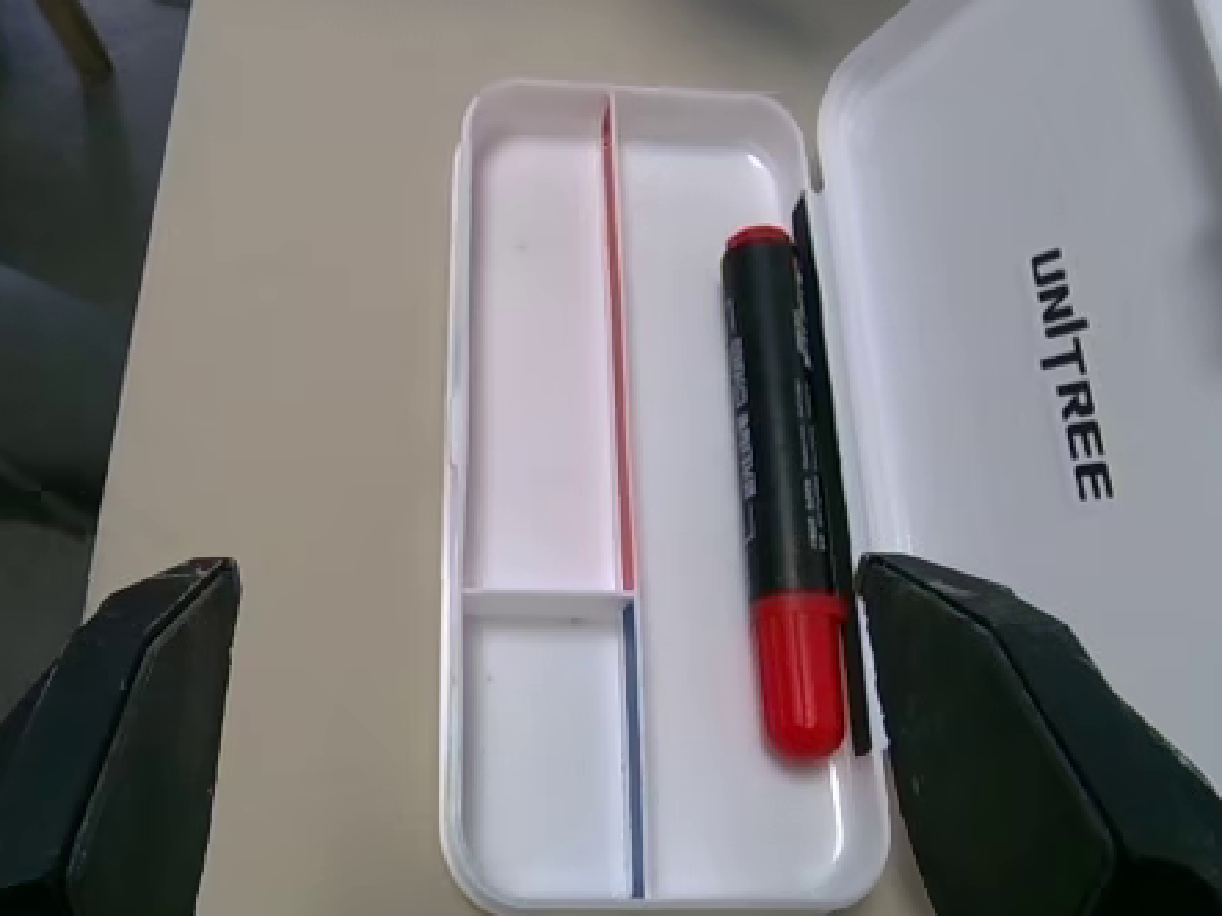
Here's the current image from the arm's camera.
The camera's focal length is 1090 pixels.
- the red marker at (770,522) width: 18 millimeters
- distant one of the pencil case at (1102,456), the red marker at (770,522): the red marker
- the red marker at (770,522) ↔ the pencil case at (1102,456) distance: 64 millimeters
